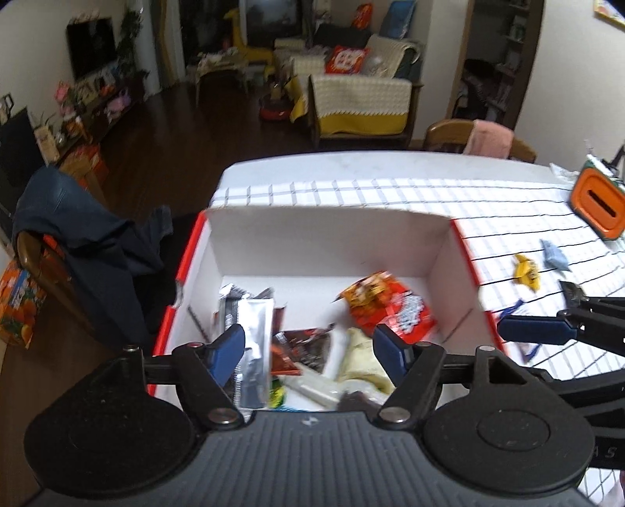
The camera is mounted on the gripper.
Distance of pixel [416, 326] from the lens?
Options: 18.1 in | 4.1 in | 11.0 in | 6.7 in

11.0 in

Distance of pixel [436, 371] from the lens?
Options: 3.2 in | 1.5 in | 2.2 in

3.2 in

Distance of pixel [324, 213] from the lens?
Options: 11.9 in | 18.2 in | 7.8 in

11.9 in

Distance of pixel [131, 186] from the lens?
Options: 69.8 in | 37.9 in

69.8 in

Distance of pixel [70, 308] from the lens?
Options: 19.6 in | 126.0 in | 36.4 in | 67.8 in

19.6 in

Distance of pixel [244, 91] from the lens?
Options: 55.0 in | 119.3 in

119.3 in

